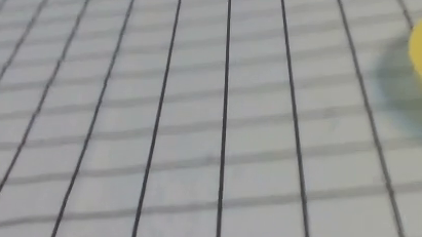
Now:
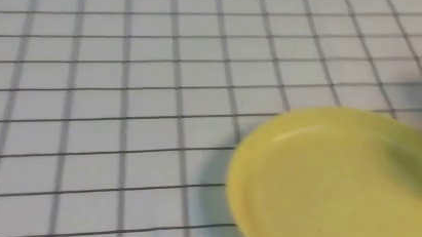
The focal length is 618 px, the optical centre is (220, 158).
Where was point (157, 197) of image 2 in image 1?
[331, 86]
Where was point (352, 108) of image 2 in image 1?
out of view
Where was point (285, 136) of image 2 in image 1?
out of view
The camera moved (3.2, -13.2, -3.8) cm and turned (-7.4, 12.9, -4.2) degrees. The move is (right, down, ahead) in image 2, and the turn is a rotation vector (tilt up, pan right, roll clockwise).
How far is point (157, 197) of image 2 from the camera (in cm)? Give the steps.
Same point in image 1: (331, 86)
Lens distortion: small
Without the rotation = (331, 86) rotated by (7.4, -12.9, 4.2) degrees = (199, 8)
Disparity in y = 8 - 197 = -189 px
Pixels from centre = 8 - 158 = -150 px
Depth = (focal length · move down - pixels from centre · move ahead) / disparity = (618 · (-13.2) - (-150) · (-3.8)) / (-189) = (-8157.6 - 570) / (-189) = -8727.6 / (-189) = 46.2 cm
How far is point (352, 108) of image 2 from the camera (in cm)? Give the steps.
Same point in image 1: out of view, so can't triangulate
Depth by eye ≈ 52.0 cm
